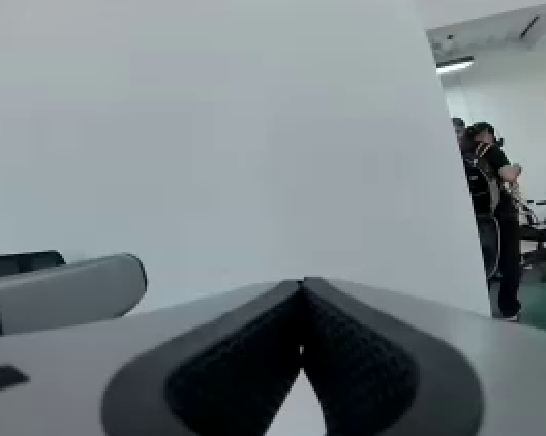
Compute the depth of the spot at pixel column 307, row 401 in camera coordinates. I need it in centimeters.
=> 98.5
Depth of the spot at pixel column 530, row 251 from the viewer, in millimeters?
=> 2880
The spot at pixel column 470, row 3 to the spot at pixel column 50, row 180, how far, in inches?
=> 119.2
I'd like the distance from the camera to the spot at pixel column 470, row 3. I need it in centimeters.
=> 176.9
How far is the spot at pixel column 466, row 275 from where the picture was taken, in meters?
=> 0.780
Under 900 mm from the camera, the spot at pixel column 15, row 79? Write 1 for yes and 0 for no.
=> 0
